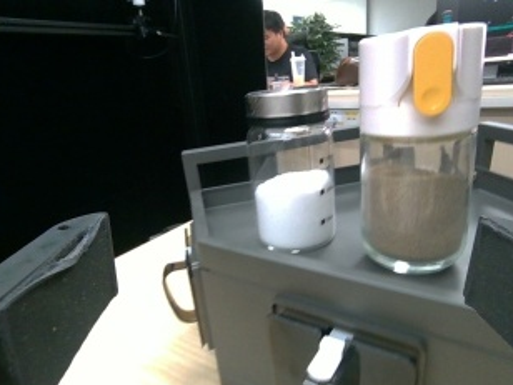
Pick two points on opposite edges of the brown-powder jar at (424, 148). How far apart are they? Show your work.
True size ≈ 5.6 cm
Opposite edges: (362, 148), (475, 148)
Apparent size = 475 − 362 = 113 px
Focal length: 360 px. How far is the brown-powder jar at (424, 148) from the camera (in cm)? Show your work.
Distance from the camera = focal length × true size ÷ apparent size = 360 × 5.6 ÷ 113 = 17.8 cm
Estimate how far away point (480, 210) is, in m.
0.279
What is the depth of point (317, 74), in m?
2.486
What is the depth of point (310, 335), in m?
0.185
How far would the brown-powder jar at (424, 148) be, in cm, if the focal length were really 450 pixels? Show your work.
Distance from the camera = focal length × true size ÷ apparent size = 450 × 5.6 ÷ 113 = 22.3 cm
